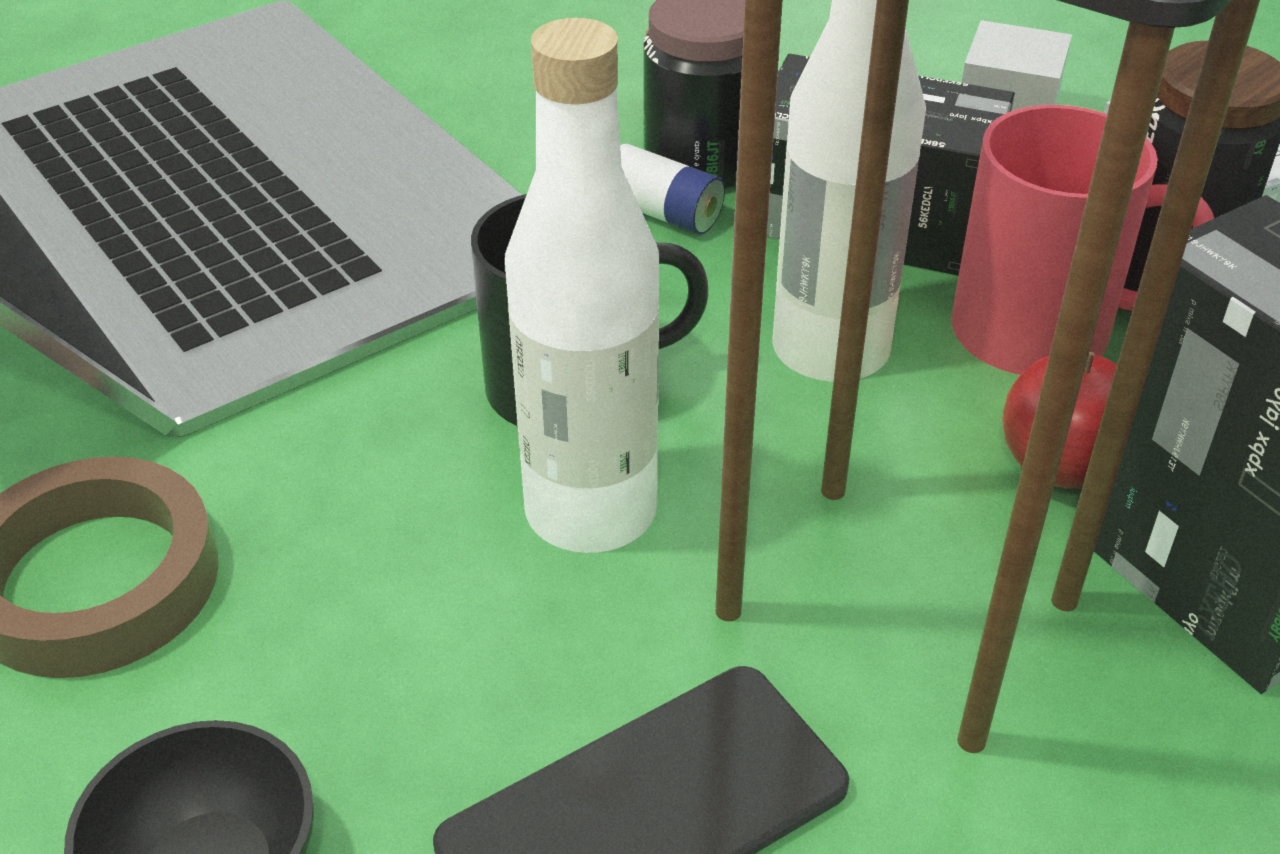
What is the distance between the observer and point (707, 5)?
2.680 ft

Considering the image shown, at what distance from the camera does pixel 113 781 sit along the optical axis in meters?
0.536

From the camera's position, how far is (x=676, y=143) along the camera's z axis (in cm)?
83.4

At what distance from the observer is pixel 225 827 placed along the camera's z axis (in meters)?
0.549

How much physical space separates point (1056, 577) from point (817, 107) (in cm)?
22.7

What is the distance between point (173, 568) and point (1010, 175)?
0.405m

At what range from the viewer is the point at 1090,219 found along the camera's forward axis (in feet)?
1.345

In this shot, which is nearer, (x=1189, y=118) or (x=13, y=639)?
(x=1189, y=118)

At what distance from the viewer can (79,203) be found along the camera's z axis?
2.716 ft

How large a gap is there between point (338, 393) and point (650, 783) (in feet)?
0.901

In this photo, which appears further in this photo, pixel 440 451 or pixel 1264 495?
pixel 440 451

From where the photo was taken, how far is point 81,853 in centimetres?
51.6

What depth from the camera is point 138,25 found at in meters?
1.005

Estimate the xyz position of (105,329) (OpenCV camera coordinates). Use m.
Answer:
(-0.267, -0.049, 0.747)

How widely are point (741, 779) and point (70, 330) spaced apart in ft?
1.185

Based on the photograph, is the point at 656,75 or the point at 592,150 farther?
the point at 656,75

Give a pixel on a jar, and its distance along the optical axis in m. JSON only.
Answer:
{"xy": [694, 83], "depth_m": 0.805}

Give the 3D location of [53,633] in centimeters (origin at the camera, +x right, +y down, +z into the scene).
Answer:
(-23.2, 8.2, 59.0)
